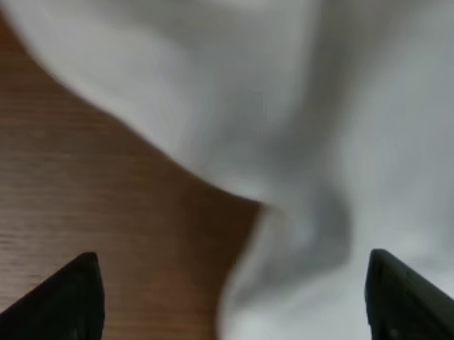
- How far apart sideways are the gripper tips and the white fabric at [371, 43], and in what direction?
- 3.9 centimeters right, approximately.
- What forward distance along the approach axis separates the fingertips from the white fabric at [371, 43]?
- About 5.1 centimeters, forward only.
